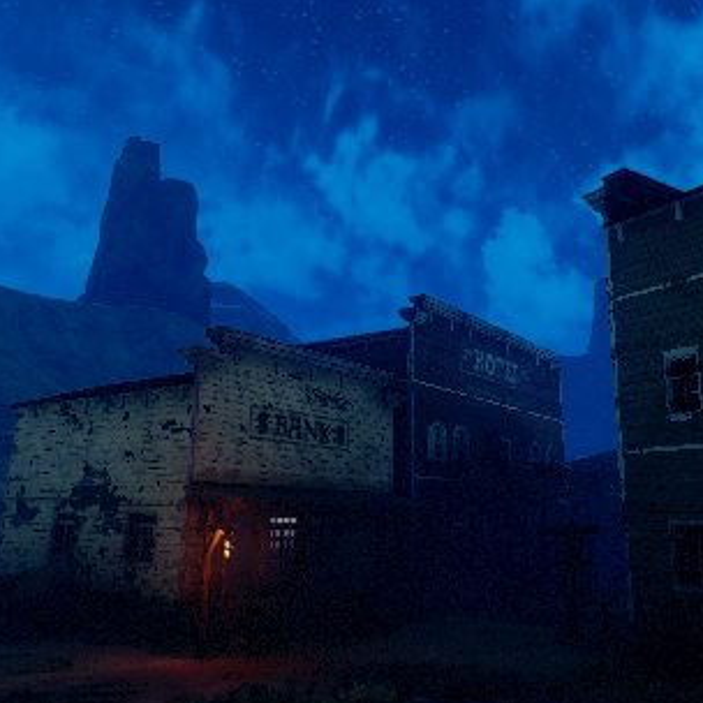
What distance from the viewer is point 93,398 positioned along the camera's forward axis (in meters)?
25.6

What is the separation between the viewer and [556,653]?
63.8ft

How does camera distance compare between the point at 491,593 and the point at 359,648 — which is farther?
the point at 491,593

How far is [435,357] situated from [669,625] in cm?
1787

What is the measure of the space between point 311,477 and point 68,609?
327 inches

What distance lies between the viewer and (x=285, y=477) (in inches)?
980

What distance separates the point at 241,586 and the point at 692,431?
15.6m

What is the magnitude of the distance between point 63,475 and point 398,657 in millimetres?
13506

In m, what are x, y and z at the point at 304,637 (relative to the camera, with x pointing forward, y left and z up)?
(21.34, 1.29, -7.98)

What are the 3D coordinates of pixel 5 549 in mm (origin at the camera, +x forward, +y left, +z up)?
(27200, 12139, -6923)

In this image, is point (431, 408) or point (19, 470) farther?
point (431, 408)

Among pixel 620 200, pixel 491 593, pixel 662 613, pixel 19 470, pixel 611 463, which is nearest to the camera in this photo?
pixel 662 613

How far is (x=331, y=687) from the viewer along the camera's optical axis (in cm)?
1528

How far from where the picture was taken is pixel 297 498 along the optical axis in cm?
2254

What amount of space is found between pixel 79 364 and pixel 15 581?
202 feet

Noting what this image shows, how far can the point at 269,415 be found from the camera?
24613 mm

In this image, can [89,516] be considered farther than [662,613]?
Yes

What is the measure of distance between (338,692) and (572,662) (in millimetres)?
6217

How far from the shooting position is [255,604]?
67.7 ft

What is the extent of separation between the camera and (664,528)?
682 inches

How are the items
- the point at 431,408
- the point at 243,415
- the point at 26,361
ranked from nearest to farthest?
the point at 243,415 → the point at 431,408 → the point at 26,361

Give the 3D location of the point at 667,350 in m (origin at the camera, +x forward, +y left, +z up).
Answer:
(17.82, -7.77, 0.04)

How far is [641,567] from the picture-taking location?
58.2ft
